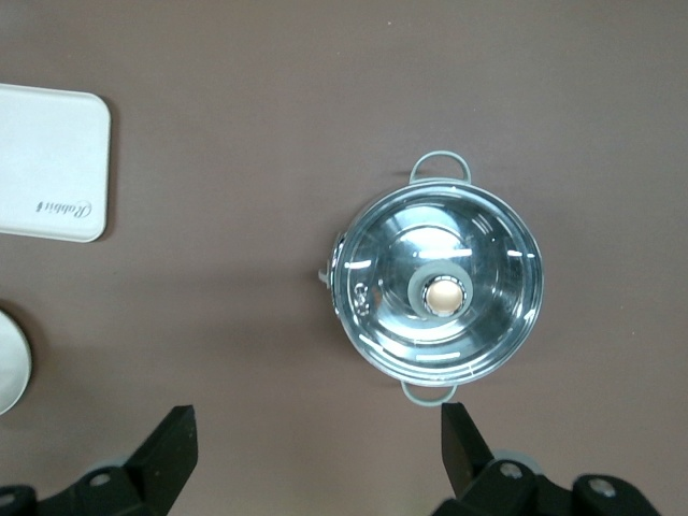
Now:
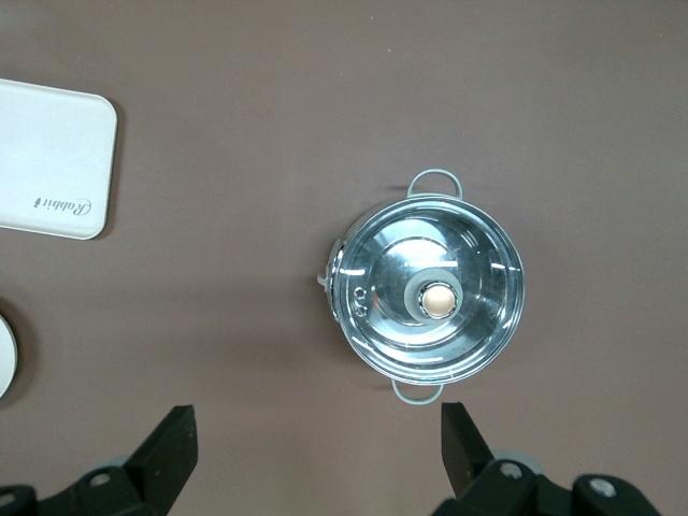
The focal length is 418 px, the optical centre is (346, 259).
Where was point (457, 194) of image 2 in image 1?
[465, 177]
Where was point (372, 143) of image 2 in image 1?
[374, 126]
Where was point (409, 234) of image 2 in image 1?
[416, 223]
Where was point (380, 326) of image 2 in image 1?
[388, 321]
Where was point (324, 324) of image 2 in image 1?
[330, 320]
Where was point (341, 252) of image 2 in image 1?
[341, 245]
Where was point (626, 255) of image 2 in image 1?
[663, 235]
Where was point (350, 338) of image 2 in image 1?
[355, 336]
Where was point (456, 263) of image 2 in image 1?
[470, 252]
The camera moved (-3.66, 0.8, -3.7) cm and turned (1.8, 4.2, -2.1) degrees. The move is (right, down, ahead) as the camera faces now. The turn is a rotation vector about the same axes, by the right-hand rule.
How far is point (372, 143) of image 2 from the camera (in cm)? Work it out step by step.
Match in image 1: (374, 126)
Lens distortion: small
Corrected for the turn = (374, 126) rotated by (-1.8, -4.2, 2.1) degrees = (348, 141)
Parallax in x = 348 - 372 = -24 px
Pixels from centre = 348 - 346 = 2 px
Depth = (focal length * move right - pixels from centre * move ahead) / parallax = (418 * (-3.66) - 2 * (-3.7)) / (-24) = (-1529.88 - (-7.4)) / (-24) = -1522.48 / (-24) = 63.4 cm
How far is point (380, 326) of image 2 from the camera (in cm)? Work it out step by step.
Match in image 1: (388, 321)
Lens distortion: small
Corrected for the turn = (388, 321) rotated by (-1.8, -4.2, 2.1) degrees = (355, 335)
Parallax in x = 355 - 380 = -25 px
Pixels from centre = 355 - 346 = 9 px
Depth = (focal length * move right - pixels from centre * move ahead) / parallax = (418 * (-3.66) - 9 * (-3.7)) / (-25) = (-1529.88 - (-33.3)) / (-25) = -1496.58 / (-25) = 59.9 cm
